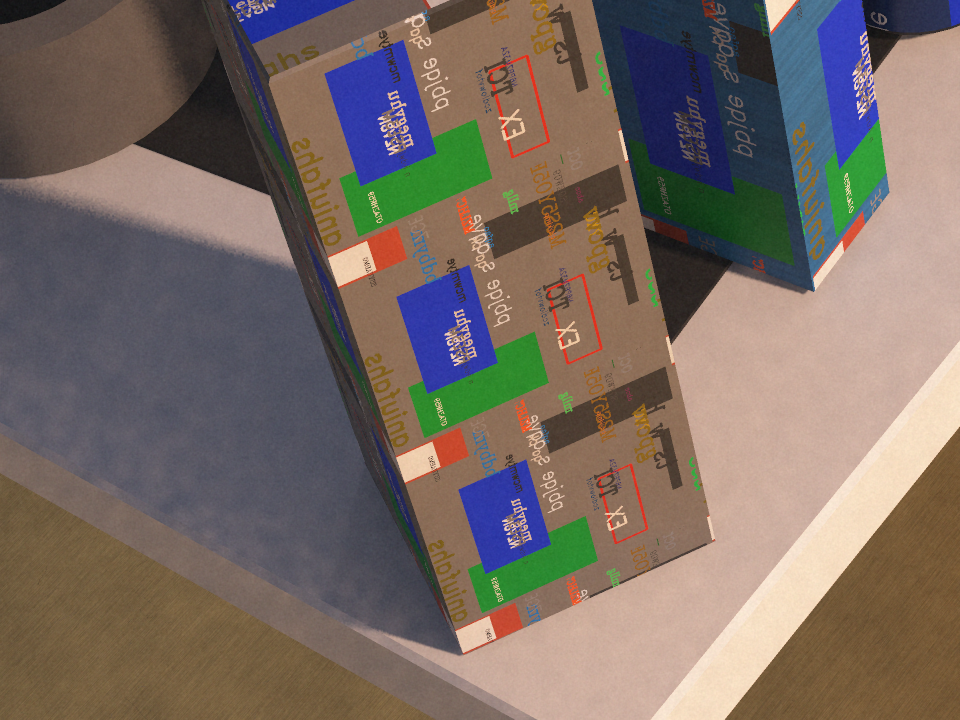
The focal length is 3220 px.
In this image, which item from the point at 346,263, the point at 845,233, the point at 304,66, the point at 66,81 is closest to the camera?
the point at 304,66

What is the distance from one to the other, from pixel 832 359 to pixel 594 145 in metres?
0.163

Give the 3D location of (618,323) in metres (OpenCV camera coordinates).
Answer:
(0.032, -0.008, 0.734)

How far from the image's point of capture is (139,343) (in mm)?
886

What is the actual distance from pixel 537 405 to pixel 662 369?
0.032 meters

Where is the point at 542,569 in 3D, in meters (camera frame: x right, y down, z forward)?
(0.015, 0.051, 0.784)

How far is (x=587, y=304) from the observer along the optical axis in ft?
2.381

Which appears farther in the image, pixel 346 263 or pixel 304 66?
pixel 346 263

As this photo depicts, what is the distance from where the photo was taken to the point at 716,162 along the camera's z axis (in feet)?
2.724

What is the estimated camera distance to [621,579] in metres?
0.799

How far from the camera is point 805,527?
0.801 meters

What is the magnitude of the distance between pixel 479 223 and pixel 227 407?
18.7 centimetres

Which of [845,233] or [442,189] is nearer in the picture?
[442,189]

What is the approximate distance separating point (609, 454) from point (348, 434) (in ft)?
0.353

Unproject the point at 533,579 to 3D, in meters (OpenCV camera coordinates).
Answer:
(0.013, 0.053, 0.785)

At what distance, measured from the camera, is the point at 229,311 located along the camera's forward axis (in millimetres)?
887

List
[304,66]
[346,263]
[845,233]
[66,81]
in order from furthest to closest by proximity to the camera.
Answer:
[66,81] → [845,233] → [346,263] → [304,66]

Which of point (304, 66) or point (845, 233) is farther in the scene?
point (845, 233)

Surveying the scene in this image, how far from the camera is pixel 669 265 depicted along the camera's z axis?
0.864 metres

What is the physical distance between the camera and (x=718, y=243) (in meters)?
0.858

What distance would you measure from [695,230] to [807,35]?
0.084 m

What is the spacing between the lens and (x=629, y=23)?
2.651ft

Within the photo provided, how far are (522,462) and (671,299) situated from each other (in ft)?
0.385
